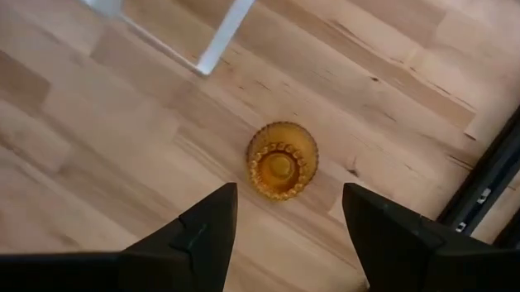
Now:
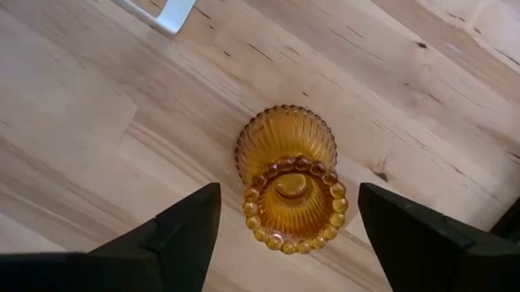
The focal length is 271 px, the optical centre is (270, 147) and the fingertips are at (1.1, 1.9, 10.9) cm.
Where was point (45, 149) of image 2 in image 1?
[115, 154]
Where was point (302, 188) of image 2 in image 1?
[288, 170]
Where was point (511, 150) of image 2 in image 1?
[449, 153]
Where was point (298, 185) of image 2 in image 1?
[286, 168]
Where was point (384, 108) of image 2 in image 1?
[353, 123]
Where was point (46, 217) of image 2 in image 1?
[114, 205]
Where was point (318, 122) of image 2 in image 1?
[304, 132]
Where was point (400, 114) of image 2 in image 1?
[364, 127]
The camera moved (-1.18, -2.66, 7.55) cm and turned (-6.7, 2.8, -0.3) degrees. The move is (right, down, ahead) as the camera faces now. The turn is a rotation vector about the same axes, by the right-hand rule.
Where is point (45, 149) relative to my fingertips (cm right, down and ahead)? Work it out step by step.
Same point in image 1: (115, 154)
Lens distortion: small
Without the rotation = (115, 154) rotated by (6.7, -2.8, 0.3) degrees = (96, 121)
Parallax in x = 96 - 45 = 51 px
Pixels from centre = 96 - 270 = -174 px
Depth = (focal length * move right - pixels from centre * move ahead) / parallax = (271 * (-1.18) - (-174) * 7.55) / 51 = (-319.78 - (-1313.7)) / 51 = 993.92 / 51 = 19.5 cm
Right of the camera: about -16.5 cm
Down from the camera: about 0.1 cm
From the fingertips = (right, down, depth) - fingertips = (-16.5, 0.1, 19.5) - (1.1, 1.9, 10.9) = (-17.6, -1.8, 8.6) cm
Between the fingers? no
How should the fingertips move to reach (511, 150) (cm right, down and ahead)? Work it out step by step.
Same point in image 1: (449, 153)
Lens distortion: small
Without the rotation = (449, 153) rotated by (6.7, -2.8, 0.3) degrees = (431, 122)
Parallax in x = 431 - 511 = -80 px
Pixels from centre = 431 - 270 = 161 px
Depth = (focal length * move right - pixels from centre * move ahead) / parallax = (271 * (-1.18) - 161 * 7.55) / (-80) = (-319.78 - 1215.55) / (-80) = -1535.33 / (-80) = 19.2 cm
Right of the camera: about 17.3 cm
Down from the camera: about 0.3 cm
From the fingertips = (right, down, depth) - fingertips = (17.3, 0.3, 19.2) - (1.1, 1.9, 10.9) = (16.2, -1.6, 8.3) cm
Between the fingers? no
